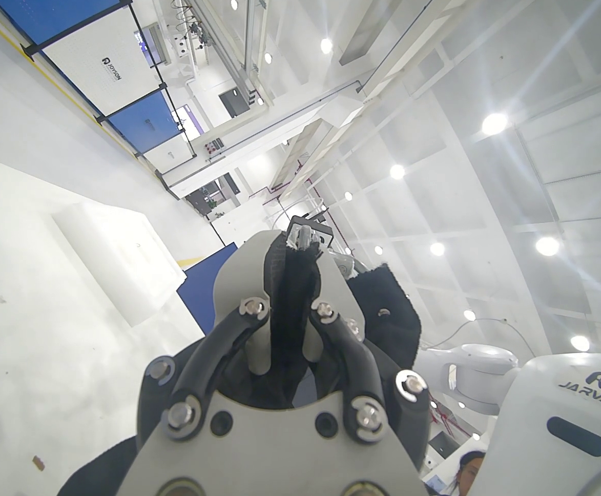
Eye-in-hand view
Q1. Which sits further from the lens, the point at [420, 296] or the point at [494, 451]?
A1. point at [420, 296]

Q2. From the point at [498, 160], how far is the point at [185, 433] in metres? Digits only.
A2. 4.11

Q3. How far into the scene is the point at [337, 46], counting from the camera in metres? Digits only.
A3. 3.77

Q4. Range to the point at [185, 433] in metres? Digits only.
A4. 0.05

Q5. I'm wondering how far the point at [337, 46] is from the point at [97, 41]. In metres, please. Digits only.
A5. 3.27

